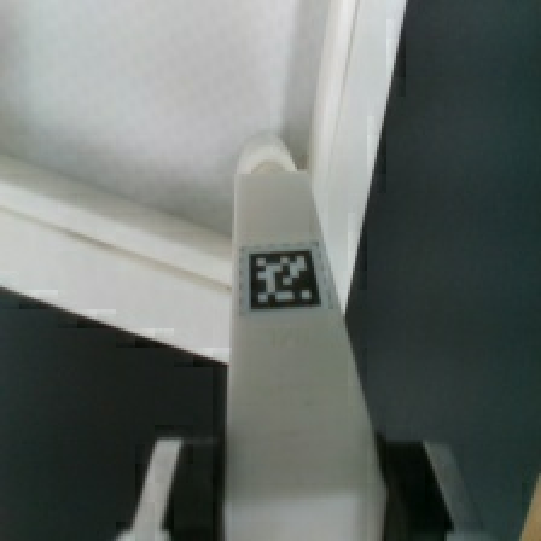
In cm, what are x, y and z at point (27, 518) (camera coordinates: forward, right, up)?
(23.2, -15.0, -8.6)

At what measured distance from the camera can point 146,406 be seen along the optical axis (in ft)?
0.741

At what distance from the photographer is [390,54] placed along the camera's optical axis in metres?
0.173

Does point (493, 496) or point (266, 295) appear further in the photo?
point (493, 496)

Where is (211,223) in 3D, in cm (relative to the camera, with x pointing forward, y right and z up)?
(20.7, -3.4, 1.3)

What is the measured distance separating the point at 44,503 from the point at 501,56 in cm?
30.0

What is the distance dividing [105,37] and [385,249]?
0.161 meters

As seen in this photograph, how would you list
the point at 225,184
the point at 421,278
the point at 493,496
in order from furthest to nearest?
1. the point at 493,496
2. the point at 421,278
3. the point at 225,184

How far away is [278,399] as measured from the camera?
0.245 feet

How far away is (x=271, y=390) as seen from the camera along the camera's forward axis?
7.6 cm

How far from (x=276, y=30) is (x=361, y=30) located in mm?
44

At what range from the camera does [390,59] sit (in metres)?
0.173

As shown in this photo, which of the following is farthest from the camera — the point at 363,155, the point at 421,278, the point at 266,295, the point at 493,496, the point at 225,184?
the point at 493,496

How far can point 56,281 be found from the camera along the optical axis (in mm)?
181

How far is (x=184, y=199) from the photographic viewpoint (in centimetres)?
20.4

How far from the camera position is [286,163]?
18.1 cm

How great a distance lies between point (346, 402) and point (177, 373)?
0.166 metres

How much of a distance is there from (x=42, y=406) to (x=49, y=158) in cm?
8.3

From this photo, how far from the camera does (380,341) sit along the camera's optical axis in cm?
23.2

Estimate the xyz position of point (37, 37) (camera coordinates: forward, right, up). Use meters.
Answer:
(0.183, -0.114, 0.062)

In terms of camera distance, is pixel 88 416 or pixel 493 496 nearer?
pixel 88 416

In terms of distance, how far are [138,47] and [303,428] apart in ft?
0.516

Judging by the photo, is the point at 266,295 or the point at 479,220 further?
the point at 479,220
